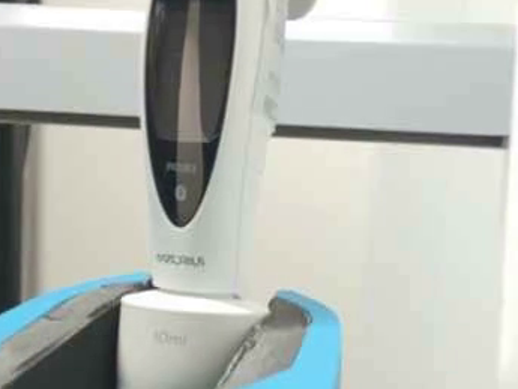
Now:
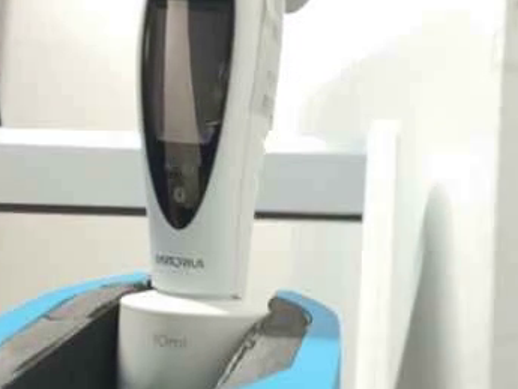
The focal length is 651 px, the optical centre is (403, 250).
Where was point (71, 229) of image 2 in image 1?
[123, 135]
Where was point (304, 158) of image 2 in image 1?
[424, 52]
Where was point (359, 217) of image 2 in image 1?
[503, 140]
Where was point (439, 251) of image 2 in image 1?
out of view
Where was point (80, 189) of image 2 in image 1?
[116, 93]
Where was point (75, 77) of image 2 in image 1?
out of view
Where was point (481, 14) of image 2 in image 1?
out of view
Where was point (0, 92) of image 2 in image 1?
out of view
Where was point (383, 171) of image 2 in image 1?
out of view
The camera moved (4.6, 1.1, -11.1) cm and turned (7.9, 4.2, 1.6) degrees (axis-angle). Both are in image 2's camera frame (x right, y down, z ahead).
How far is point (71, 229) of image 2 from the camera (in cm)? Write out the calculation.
In image 1: (123, 135)
Lens distortion: small
With the camera's turn undone = (123, 135) rotated by (-7.9, -4.2, -1.6) degrees = (67, 232)
Disparity in x = 67 - 71 = -4 px, too small to triangulate
Depth by eye ≈ 120.4 cm
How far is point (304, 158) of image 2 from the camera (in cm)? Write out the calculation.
In image 1: (424, 52)
Lens distortion: small
With the camera's turn undone = (424, 52) rotated by (-7.9, -4.2, -1.6) degrees = (372, 147)
Disparity in x = 372 - 304 = 68 px
Pixels from centre = 372 - 403 = -31 px
Depth = (focal length * move right - pixels from centre * move ahead) / disparity = (651 * 4.6 - (-31) * (-11.1)) / 68 = (2994.6 - 344.1) / 68 = 2650.5 / 68 = 39.0 cm
